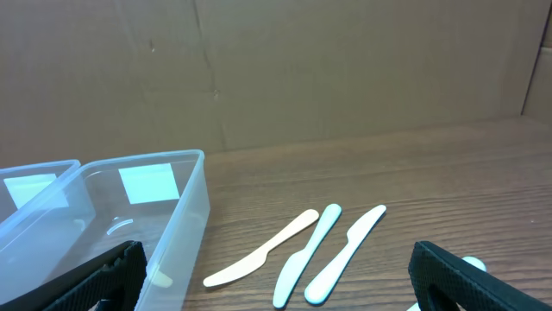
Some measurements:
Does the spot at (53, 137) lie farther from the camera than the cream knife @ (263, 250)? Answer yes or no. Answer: Yes
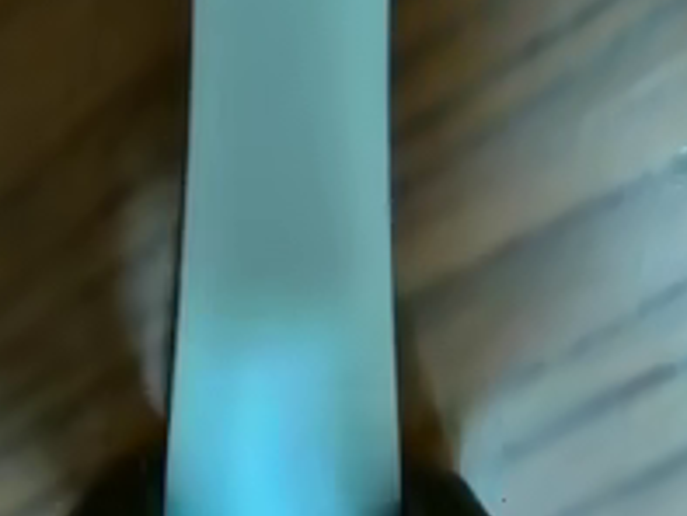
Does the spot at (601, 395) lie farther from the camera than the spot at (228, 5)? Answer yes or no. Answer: Yes
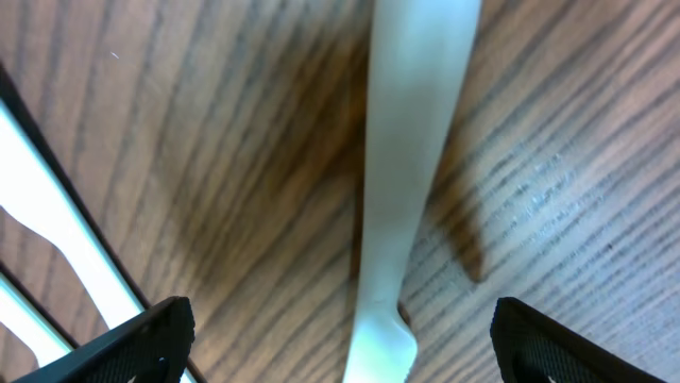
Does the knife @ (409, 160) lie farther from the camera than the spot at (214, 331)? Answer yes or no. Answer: No
